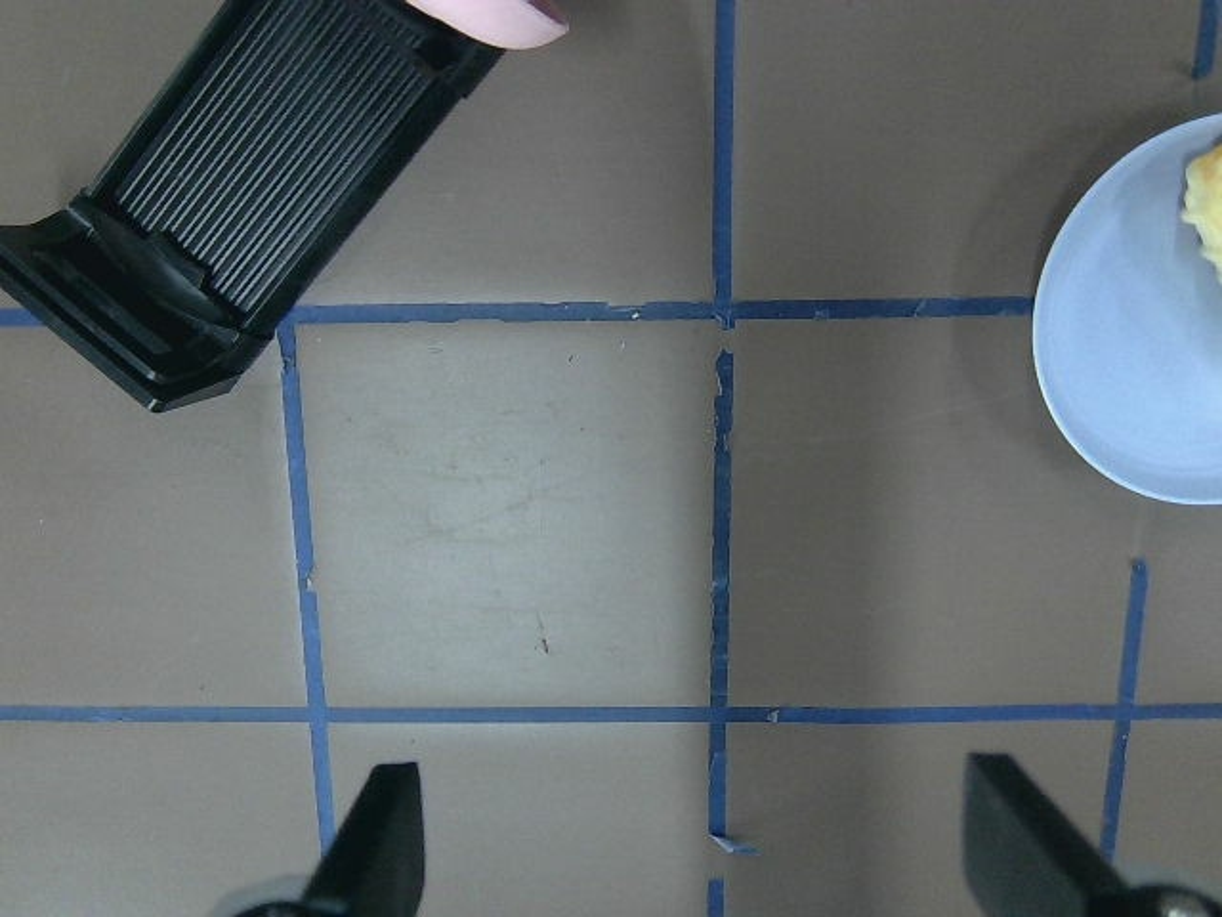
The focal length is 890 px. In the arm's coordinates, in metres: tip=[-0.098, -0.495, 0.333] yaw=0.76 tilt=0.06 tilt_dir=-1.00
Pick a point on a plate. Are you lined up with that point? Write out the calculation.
Plate: pixel (1127, 335)
Going straight down, the gripper lands at: (648, 461)
Gap right in the picture ≈ 0.259 m
Gap up in the picture ≈ 0.066 m
Picture right, in the arm's axes = (cos(yaw), sin(yaw)) = (cos(0.76), sin(0.76)) = (0.725, 0.689)
Picture up, in the arm's axes = (-sin(yaw), cos(yaw)) = (-0.689, 0.725)
Move = gap right × picture right + gap up × picture up = 0.259 × (0.725, 0.689) + 0.066 × (-0.689, 0.725) = (0.142, 0.226) m
Goal = tip + move = (-0.098, -0.495) + (0.142, 0.226) = (0.044, -0.269) m
Distance to move = √(0.142² + 0.226²) = 0.267 m
Lined up (within 0.02 m)? 0.267 ≥ 0.02, so no
